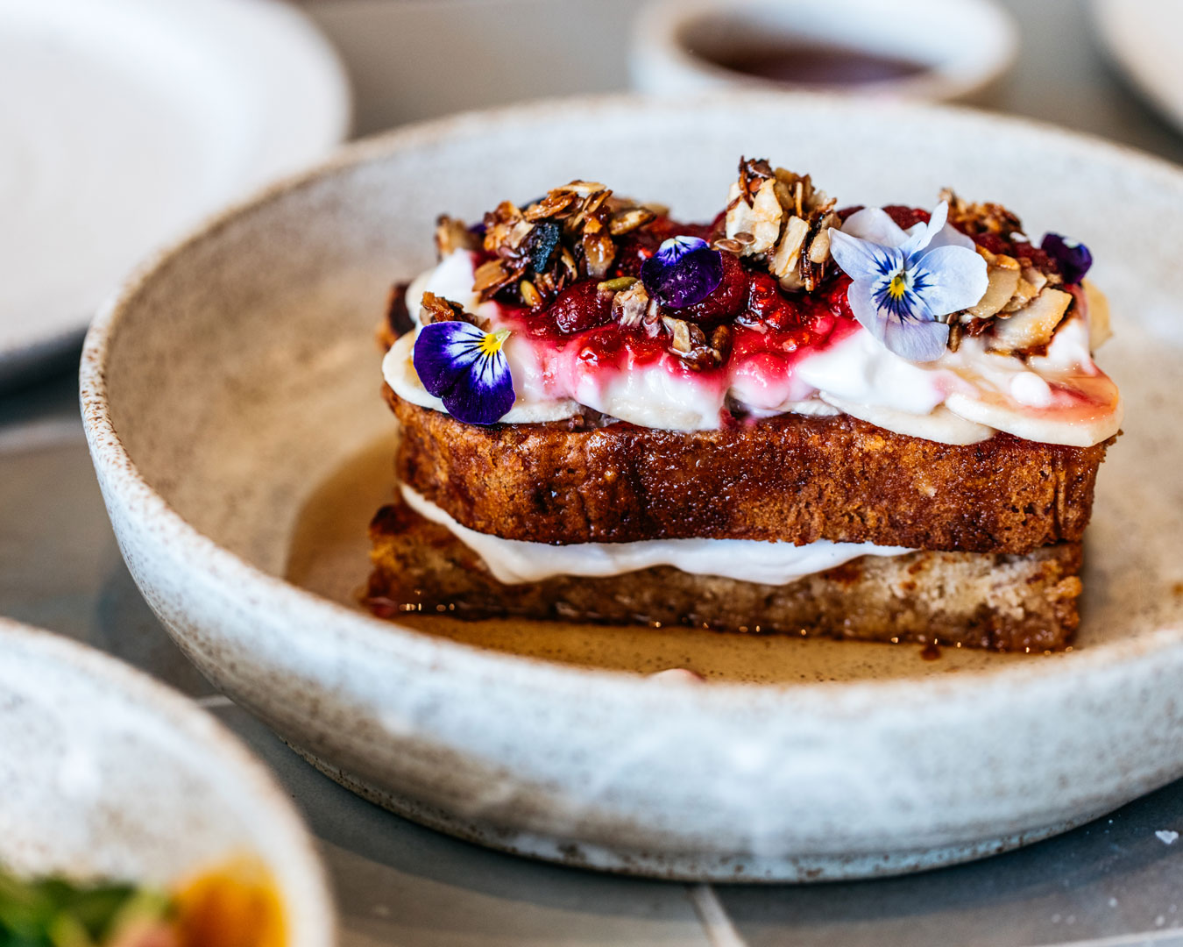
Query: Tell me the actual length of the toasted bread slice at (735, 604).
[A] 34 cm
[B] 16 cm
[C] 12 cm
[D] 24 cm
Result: C
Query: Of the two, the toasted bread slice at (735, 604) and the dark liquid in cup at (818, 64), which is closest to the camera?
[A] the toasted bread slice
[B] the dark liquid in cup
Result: A
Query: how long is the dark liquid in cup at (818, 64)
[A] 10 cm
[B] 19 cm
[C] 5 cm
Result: C
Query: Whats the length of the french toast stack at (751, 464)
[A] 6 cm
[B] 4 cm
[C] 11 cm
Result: C
